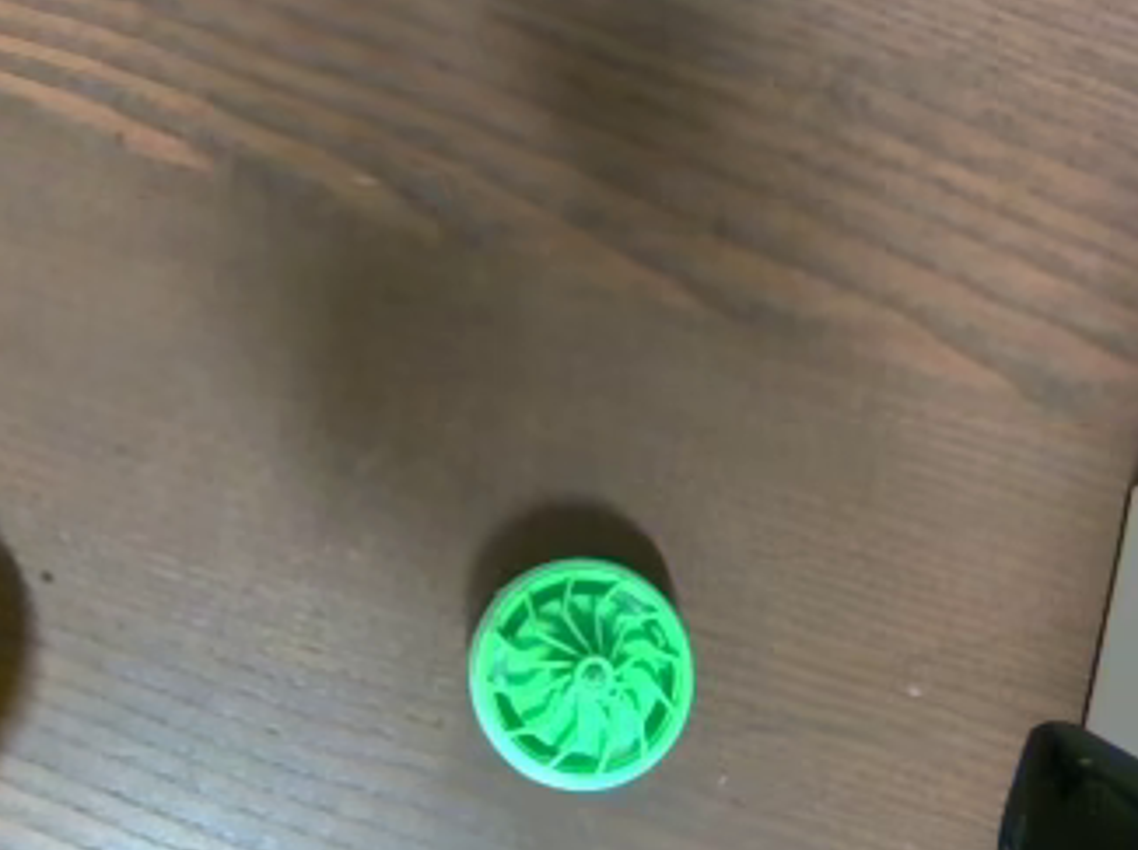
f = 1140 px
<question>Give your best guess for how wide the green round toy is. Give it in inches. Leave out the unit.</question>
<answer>2.0</answer>
